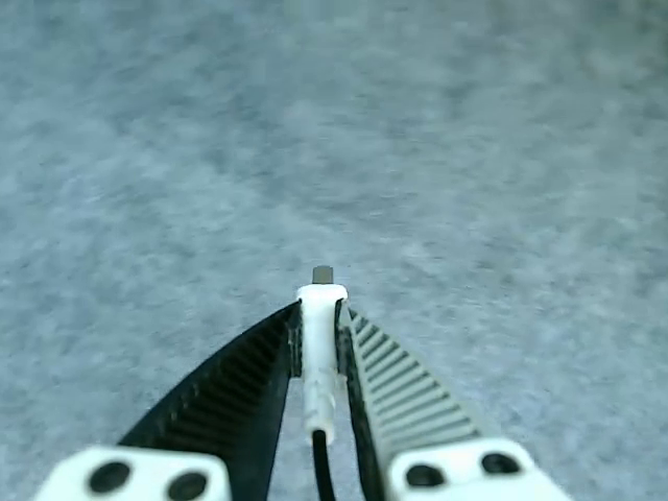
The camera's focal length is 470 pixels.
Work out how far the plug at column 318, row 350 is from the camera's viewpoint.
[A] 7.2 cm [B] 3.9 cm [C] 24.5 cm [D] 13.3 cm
D
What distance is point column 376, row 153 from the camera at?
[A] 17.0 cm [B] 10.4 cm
A
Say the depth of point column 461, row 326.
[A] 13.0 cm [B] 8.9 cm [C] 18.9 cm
C
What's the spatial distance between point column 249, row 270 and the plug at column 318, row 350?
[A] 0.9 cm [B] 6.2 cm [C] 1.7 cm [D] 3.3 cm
B
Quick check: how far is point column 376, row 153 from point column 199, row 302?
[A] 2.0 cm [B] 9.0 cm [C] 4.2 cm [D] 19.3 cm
B
